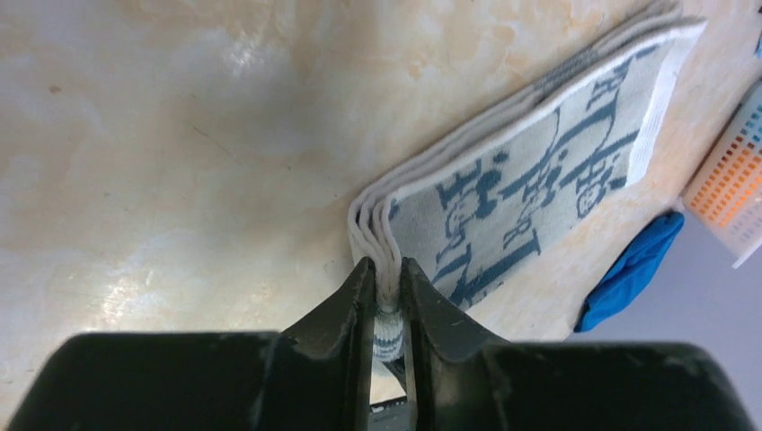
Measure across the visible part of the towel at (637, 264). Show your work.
Physical size ≈ 23.8 cm
Edge pixels: (585, 330), (679, 212)
Apparent size = √((679 − 585)² + (330 − 212)²) = 151 px
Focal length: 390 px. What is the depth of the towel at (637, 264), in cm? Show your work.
Depth = focal length × physical size ÷ apparent size = 390 × 23.8 ÷ 151 = 61.5 cm
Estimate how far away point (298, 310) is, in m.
0.182
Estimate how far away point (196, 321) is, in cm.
14.8
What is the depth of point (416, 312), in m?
0.093
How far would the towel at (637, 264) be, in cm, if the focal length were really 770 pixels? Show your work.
Depth = focal length × physical size ÷ apparent size = 770 × 23.8 ÷ 151 = 121.4 cm
